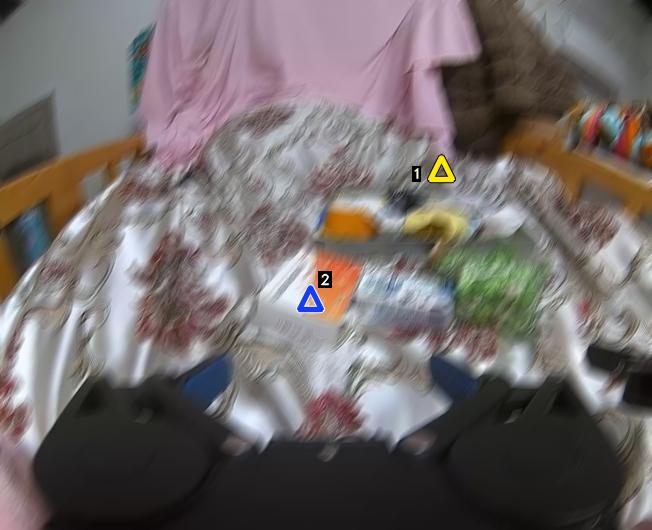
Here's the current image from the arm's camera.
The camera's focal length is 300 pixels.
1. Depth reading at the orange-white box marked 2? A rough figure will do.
278 mm
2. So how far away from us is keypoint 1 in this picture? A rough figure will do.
798 mm
